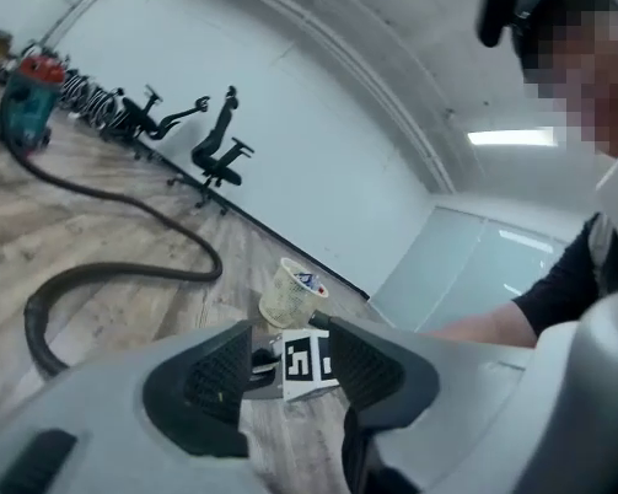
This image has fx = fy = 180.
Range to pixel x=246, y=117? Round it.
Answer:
Around 2.1m.
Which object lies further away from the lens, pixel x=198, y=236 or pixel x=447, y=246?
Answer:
Pixel x=447, y=246.
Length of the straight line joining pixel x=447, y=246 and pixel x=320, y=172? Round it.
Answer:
Around 2.5m.
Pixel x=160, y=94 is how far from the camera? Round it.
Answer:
Around 1.5m.
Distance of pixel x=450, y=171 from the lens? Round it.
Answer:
Around 3.2m.
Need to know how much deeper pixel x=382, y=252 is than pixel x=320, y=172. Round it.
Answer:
Around 0.9m.
